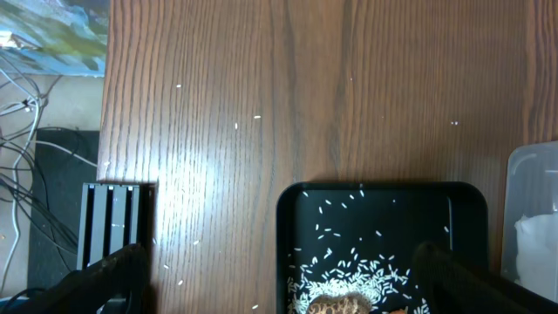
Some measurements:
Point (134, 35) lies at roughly 0.306 metres from the camera.
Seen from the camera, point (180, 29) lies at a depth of 0.305 metres.
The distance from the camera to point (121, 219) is 0.281 metres.
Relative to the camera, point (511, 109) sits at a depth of 0.290 metres.
